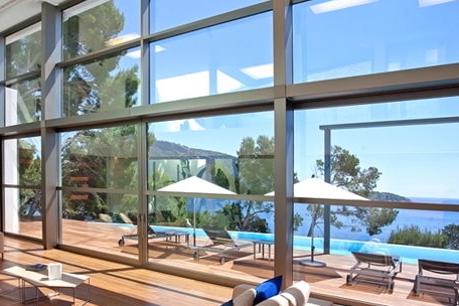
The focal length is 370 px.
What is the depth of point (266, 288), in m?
3.023
